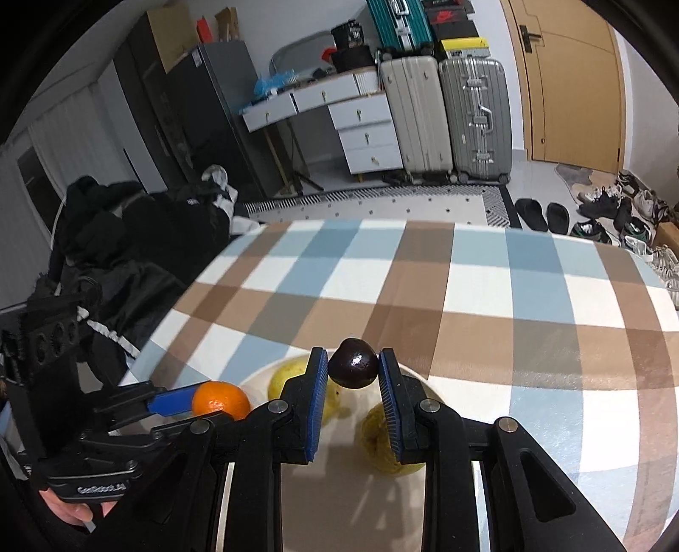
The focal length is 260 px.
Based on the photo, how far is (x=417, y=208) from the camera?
4.009ft

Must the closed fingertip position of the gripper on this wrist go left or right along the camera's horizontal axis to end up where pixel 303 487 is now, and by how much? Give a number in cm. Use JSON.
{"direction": "left", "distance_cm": 3.5}

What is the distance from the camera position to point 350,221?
38.0 cm

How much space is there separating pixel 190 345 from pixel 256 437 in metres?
0.285

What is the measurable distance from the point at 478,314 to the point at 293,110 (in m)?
1.611

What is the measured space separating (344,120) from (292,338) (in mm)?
1455

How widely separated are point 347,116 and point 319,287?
138.1 centimetres

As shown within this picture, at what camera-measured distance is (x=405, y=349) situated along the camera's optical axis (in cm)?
20.8

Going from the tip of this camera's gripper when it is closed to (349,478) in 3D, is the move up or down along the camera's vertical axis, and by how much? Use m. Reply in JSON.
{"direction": "down", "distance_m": 0.086}

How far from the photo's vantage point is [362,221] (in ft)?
1.210

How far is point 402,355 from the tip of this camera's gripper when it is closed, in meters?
0.087

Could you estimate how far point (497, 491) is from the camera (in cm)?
4.8

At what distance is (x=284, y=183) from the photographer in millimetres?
1931

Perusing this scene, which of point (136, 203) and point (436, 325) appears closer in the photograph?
point (436, 325)

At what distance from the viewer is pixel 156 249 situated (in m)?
0.497

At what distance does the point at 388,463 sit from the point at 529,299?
190 millimetres

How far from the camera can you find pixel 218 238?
637mm

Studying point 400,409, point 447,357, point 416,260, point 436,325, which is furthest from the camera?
point 416,260

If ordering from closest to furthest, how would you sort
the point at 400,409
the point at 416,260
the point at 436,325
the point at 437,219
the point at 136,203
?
the point at 400,409 < the point at 436,325 < the point at 416,260 < the point at 136,203 < the point at 437,219

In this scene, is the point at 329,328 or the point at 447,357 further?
the point at 329,328

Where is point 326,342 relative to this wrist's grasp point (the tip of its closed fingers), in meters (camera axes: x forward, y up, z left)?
(0.106, -0.008, 0.024)

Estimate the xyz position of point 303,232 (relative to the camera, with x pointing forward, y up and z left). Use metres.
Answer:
(0.395, 0.097, 0.076)

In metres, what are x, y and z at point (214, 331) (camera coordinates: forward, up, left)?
(0.287, -0.046, 0.169)

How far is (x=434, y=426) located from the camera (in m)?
0.069

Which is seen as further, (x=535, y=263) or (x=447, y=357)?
(x=535, y=263)

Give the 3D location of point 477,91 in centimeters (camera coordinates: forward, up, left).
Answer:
(88.2, 100.4, -62.0)

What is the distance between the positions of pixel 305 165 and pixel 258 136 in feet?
1.636
